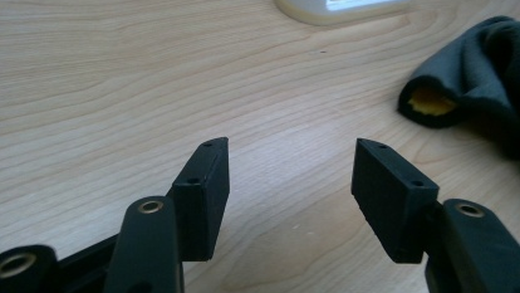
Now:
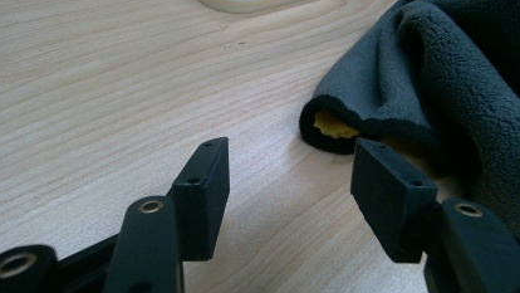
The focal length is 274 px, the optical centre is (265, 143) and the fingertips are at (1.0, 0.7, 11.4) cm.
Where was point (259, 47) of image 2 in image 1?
[338, 56]
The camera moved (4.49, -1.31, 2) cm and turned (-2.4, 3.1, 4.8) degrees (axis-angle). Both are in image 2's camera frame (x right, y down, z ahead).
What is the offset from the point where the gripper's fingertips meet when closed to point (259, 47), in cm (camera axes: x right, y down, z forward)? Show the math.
Same point in image 1: (338, 56)
Lens distortion: small
Without the rotation = (338, 56) rotated by (2.4, -3.1, -4.8) degrees = (315, 39)
Shift in x = 315 - 259 = 56 px
Pixels from centre = 315 - 265 = 50 px
Depth = (focal length * move right - pixels from centre * move ahead) / shift = (274 * 4.49 - 50 * 2) / 56 = (1230.26 - 100) / 56 = 1130.26 / 56 = 20.2 cm
Right of the camera = (x - centre x) * depth / focal length = (259 - 265) * 20.2 / 274 = -0.4 cm
Down from the camera = (y - centre y) * depth / focal length = (47 - 143) * 20.2 / 274 = -7.1 cm
From the fingertips = (right, down, depth) - fingertips = (-0.4, -7.1, 20.2) - (1.0, 0.7, 11.4) = (-1.4, -7.8, 8.8) cm
Between the fingers? no
